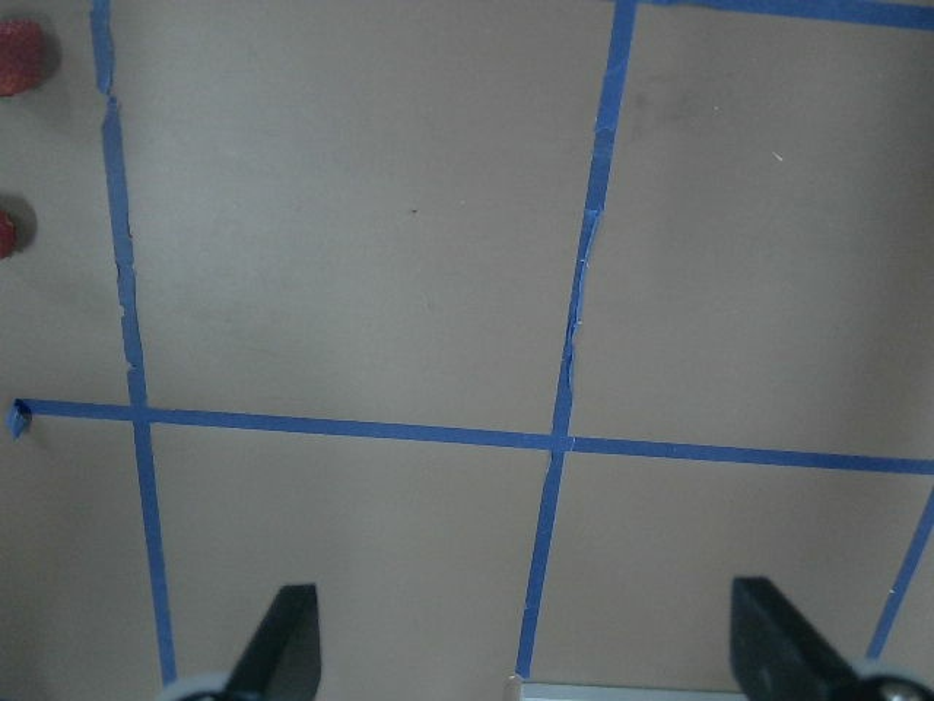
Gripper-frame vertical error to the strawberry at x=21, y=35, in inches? Shift 7.3in up.
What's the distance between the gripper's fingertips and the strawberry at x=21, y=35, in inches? About 12.8in from the strawberry at x=21, y=35.
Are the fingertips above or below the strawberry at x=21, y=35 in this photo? The fingertips appear below the strawberry at x=21, y=35 in the photo.
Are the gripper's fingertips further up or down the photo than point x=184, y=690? The gripper's fingertips are further up in the photo.
